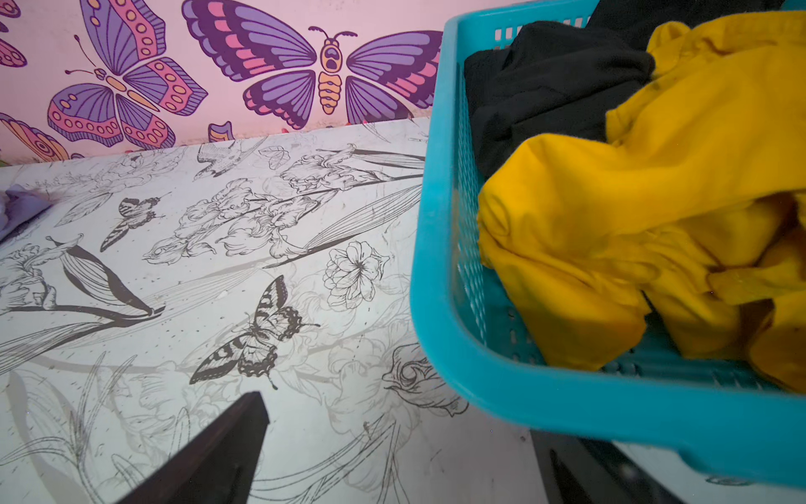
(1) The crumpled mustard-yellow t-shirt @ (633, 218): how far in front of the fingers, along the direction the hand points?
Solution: 4.8 centimetres
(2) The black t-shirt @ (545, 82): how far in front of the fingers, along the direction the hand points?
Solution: 15.8 centimetres
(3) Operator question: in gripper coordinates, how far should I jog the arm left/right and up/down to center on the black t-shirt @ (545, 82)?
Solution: right by 10.0 centimetres / up by 9.5 centimetres
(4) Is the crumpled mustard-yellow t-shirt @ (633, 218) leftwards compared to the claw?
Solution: no
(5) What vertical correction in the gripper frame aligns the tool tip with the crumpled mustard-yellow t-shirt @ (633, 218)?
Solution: up by 4.5 centimetres
